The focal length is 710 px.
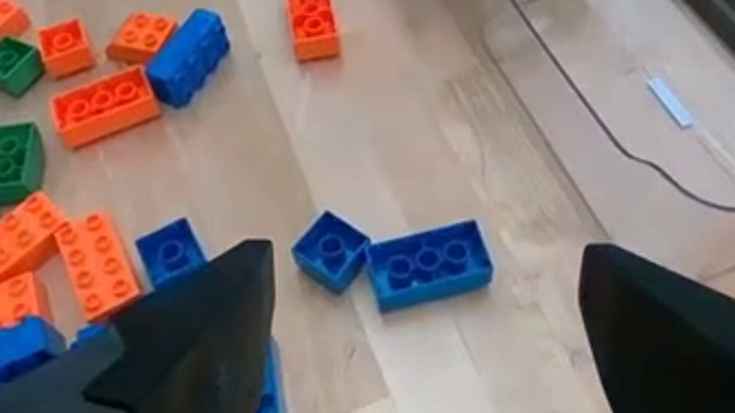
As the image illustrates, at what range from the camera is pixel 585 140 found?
44.5 cm

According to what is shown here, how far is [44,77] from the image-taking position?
504mm

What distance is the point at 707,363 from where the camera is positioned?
0.076 m

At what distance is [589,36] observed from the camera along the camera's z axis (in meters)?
0.488

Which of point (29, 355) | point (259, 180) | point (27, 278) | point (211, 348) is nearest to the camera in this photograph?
point (211, 348)

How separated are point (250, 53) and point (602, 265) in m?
0.434

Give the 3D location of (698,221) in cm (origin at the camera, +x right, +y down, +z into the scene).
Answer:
(19.2, 0.8, 41.2)

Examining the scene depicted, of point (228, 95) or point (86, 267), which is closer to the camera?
point (86, 267)

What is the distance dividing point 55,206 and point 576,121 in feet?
1.070

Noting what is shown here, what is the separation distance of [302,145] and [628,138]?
0.206 m

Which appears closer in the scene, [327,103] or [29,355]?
[29,355]

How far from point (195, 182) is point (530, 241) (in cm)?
20.8

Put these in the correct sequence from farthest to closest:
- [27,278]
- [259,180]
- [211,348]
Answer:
1. [259,180]
2. [27,278]
3. [211,348]

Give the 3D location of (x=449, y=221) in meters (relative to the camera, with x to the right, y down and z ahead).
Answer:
(0.048, 0.008, 0.424)

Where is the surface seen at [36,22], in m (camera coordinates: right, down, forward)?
(-0.254, -0.141, 0.535)

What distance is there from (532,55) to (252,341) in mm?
427

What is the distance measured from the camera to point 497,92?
469 mm

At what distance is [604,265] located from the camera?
0.329 ft

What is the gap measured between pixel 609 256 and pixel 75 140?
1.402 feet

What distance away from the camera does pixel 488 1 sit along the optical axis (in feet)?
1.676

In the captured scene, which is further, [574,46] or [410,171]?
[574,46]

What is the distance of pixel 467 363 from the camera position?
382 mm

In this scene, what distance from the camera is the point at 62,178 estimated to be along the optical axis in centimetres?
45.9
